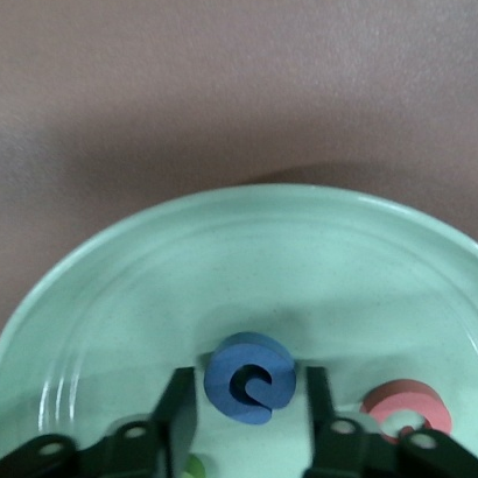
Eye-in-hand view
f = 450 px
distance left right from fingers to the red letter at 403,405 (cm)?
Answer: 5 right
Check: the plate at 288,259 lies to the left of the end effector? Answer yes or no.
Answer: no
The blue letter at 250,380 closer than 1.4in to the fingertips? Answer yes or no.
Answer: yes
